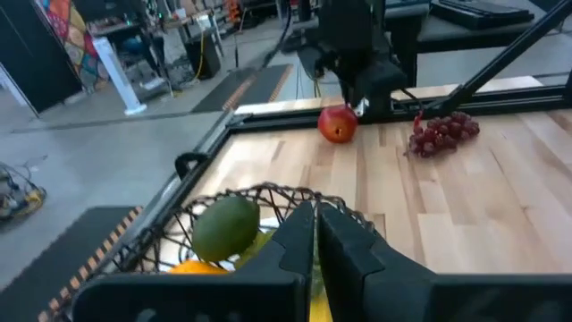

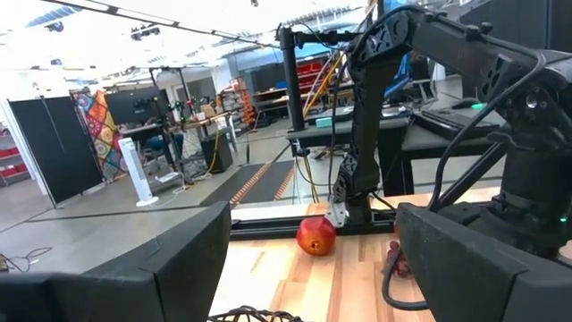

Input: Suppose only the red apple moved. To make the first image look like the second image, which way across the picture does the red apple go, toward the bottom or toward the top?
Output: toward the bottom
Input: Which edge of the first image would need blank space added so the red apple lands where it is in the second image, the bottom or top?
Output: top
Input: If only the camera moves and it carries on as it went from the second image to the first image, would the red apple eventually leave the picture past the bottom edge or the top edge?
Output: the top edge
